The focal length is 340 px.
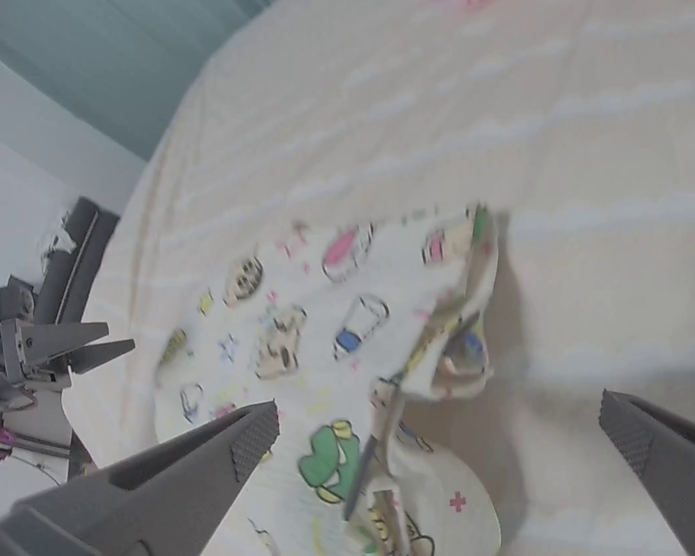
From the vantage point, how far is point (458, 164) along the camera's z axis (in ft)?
0.717

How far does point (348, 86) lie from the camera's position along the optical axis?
368 mm

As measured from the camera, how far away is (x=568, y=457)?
125 mm

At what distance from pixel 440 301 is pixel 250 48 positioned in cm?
103.8

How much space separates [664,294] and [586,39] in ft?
0.658

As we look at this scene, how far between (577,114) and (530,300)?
0.125 m

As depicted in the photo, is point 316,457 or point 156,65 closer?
point 316,457

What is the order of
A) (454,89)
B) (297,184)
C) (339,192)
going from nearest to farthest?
(454,89), (339,192), (297,184)

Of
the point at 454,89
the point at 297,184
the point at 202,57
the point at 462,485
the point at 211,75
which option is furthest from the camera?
the point at 202,57

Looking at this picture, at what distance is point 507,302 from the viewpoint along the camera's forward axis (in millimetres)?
168

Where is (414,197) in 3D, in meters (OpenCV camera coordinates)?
(0.047, -0.057, 0.236)

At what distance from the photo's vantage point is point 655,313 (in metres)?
0.114

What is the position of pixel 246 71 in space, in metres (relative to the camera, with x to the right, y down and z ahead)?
(-0.271, -0.491, 0.756)

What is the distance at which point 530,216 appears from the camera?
171mm

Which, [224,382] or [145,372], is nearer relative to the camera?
[224,382]

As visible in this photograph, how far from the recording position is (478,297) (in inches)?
6.15

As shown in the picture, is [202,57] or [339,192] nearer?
[339,192]

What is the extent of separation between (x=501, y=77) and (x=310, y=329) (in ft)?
0.764

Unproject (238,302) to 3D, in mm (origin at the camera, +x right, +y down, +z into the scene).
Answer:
(-88, 20, 278)

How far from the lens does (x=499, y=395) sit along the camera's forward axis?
0.514ft

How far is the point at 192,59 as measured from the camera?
1547 mm

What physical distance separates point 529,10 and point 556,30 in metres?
0.052

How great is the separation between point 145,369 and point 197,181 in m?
0.339
